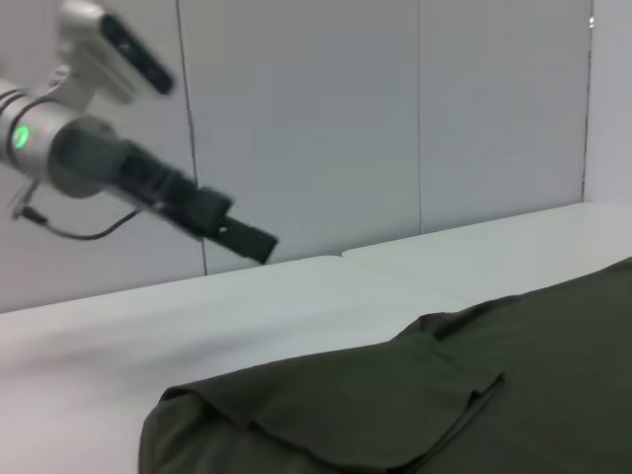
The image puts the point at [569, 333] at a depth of twenty-two inches.
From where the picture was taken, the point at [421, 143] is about thirty-nine inches away.
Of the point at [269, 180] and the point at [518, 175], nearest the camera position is the point at [269, 180].
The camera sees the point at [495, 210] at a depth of forty-four inches.
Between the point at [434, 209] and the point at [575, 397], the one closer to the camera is the point at [575, 397].
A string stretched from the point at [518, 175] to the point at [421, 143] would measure ten inches.
